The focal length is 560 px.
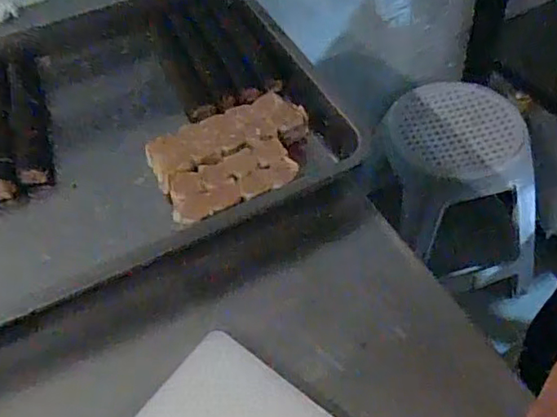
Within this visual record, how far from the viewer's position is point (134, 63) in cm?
66.7

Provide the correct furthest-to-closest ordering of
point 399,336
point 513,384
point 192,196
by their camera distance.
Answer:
point 192,196
point 399,336
point 513,384

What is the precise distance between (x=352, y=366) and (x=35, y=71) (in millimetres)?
486

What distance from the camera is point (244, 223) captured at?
0.49 meters

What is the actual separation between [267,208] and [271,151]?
0.07 meters

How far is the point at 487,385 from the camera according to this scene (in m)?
0.41

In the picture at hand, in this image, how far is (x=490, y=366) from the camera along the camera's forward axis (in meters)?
0.42

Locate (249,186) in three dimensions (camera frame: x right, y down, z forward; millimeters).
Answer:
(-26, -21, 506)

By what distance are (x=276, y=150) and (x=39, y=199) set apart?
0.24 metres

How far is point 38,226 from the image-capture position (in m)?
0.54

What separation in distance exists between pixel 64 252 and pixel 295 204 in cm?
21.8

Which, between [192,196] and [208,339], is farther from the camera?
[192,196]

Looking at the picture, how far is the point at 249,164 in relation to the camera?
523 millimetres

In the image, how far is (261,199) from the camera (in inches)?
19.41

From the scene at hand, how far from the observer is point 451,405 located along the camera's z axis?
1.350 feet

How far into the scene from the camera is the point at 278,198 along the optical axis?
493mm

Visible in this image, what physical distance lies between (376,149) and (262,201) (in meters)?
0.11

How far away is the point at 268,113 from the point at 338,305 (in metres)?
0.20

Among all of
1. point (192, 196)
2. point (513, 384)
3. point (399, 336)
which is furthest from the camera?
point (192, 196)

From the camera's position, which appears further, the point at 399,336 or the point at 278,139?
the point at 278,139

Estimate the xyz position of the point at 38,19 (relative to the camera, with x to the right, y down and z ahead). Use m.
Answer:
(-0.369, -0.293, 0.855)

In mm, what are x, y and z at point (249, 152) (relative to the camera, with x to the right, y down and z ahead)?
(-28, -54, 532)

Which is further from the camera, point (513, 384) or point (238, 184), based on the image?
point (238, 184)
